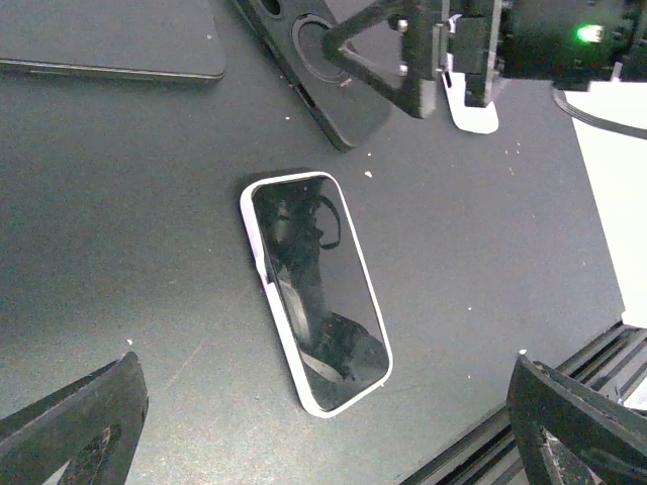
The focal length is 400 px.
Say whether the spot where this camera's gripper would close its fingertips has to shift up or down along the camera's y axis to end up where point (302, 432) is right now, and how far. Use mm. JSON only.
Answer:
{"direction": "down", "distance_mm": 80}

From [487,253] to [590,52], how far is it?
0.237m

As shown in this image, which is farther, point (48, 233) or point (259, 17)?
point (259, 17)

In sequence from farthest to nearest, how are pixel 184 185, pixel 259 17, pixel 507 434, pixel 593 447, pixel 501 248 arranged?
pixel 501 248 → pixel 507 434 → pixel 259 17 → pixel 184 185 → pixel 593 447

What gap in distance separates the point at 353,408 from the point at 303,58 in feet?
0.816

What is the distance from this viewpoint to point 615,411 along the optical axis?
66 millimetres

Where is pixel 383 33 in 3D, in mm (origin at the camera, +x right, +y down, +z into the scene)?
(55, -199, 369)

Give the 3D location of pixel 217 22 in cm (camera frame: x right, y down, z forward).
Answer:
(-7.1, -14.8, 26.1)

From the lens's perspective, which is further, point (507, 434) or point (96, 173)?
point (507, 434)

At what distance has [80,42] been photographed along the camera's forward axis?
20.3 cm

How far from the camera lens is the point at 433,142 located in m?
0.382

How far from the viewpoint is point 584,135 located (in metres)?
0.657

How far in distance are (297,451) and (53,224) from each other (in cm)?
18.0

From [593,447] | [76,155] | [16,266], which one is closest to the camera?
[593,447]

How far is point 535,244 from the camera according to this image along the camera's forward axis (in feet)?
1.538

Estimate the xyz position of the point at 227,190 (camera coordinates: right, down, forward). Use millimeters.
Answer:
(-59, -34, 242)

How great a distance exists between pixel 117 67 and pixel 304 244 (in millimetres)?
144

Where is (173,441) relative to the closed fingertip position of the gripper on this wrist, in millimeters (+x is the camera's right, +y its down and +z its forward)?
(-76, 64, 101)

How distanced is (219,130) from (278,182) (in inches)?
1.89

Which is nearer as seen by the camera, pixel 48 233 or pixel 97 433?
pixel 97 433

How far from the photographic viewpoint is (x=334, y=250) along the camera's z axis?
274mm

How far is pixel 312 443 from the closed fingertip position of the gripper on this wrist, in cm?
17.1

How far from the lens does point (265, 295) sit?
0.243m

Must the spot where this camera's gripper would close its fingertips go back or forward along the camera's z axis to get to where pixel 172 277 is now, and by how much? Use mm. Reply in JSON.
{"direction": "forward", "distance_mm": 116}

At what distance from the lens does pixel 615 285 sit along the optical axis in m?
0.605

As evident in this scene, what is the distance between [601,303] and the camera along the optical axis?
55.8 centimetres

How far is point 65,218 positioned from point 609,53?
0.273m
